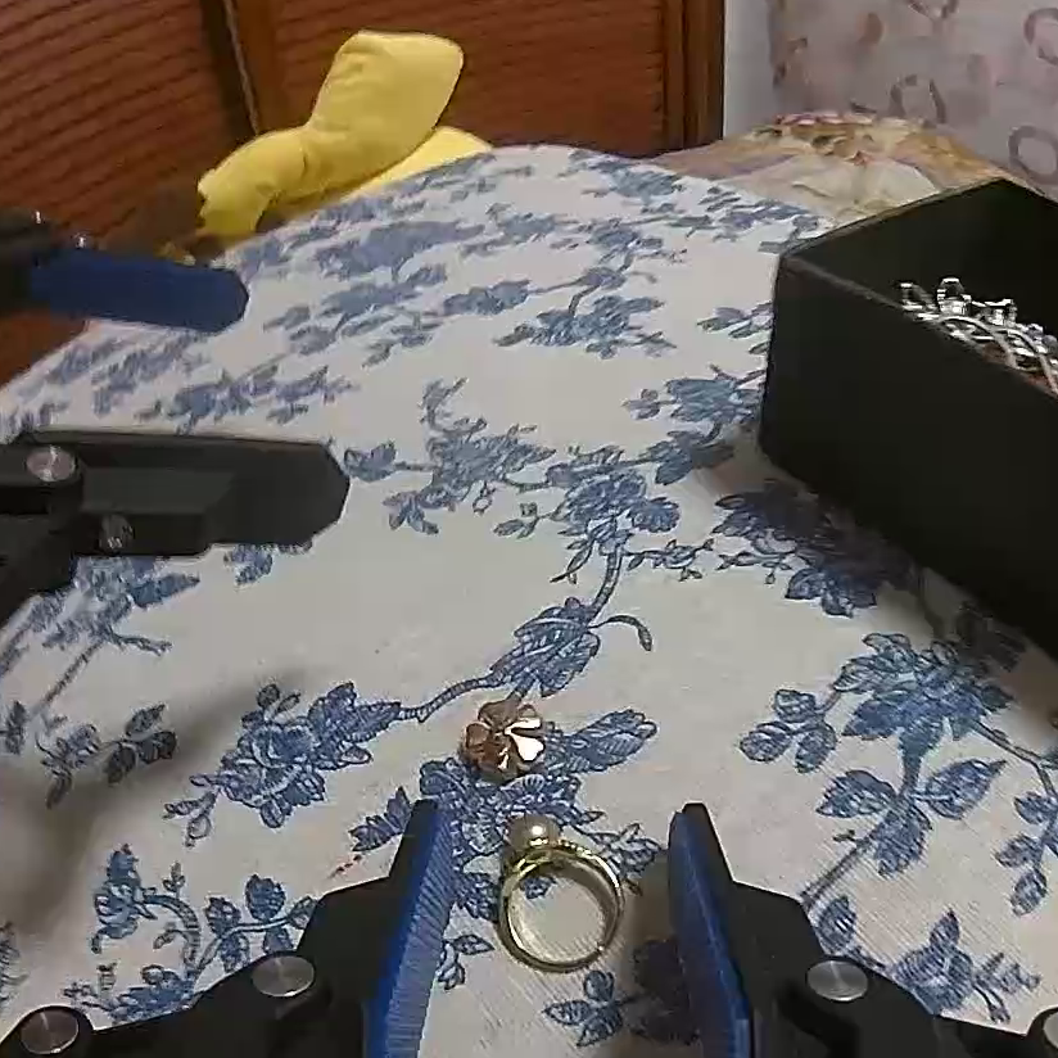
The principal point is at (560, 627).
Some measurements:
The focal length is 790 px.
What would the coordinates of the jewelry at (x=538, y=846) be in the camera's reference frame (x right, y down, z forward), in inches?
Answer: (-0.1, 1.5, 5.3)
